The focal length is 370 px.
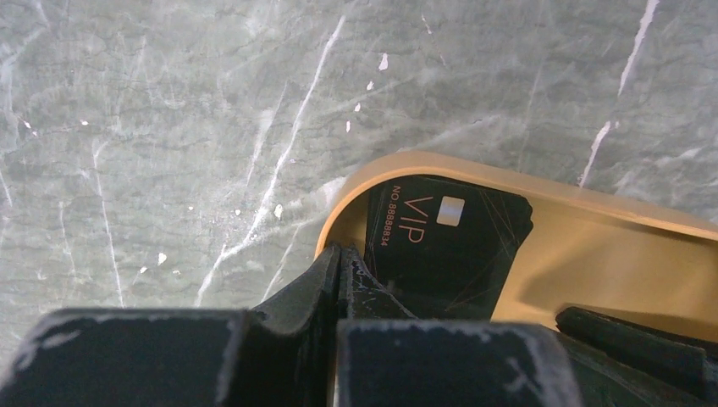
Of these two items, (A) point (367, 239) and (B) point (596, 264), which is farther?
(B) point (596, 264)

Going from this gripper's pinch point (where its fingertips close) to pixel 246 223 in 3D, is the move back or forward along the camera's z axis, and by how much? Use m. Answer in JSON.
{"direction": "forward", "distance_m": 0.029}

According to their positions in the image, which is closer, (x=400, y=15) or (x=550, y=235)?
(x=400, y=15)

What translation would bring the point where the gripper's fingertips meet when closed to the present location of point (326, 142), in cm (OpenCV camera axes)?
(-0.8, -4.6, 1.5)

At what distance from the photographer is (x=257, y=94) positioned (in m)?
0.159

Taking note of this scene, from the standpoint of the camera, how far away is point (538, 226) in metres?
0.169

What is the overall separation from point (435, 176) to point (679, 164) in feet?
0.395

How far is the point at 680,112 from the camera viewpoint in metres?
0.156

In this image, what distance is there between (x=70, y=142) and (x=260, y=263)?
104 millimetres

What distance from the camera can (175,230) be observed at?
0.180m

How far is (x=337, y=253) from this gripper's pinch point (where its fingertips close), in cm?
2.2

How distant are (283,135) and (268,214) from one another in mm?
39

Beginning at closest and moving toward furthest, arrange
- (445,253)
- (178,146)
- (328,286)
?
(328,286) < (445,253) < (178,146)

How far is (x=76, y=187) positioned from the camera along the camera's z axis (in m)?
0.175

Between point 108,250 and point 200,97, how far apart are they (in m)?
0.095

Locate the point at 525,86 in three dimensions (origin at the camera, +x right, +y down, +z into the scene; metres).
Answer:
(0.071, -0.051, 0.155)

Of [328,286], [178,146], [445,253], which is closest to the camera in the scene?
[328,286]

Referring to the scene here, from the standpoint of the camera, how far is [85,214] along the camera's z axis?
0.179 metres

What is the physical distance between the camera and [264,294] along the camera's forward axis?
0.191 metres

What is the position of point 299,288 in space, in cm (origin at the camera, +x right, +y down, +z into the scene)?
(-1.5, 2.1, 9.5)

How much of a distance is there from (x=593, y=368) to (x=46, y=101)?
0.824ft

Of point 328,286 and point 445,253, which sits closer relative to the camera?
point 328,286

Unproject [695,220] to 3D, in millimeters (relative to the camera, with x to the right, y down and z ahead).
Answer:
(152, 6, 163)

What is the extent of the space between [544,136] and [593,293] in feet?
0.277

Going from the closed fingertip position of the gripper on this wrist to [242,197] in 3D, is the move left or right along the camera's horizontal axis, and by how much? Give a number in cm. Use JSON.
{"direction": "left", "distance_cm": 4.9}

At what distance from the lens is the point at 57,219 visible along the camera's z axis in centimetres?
18.1

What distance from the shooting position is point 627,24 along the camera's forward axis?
14.6 centimetres
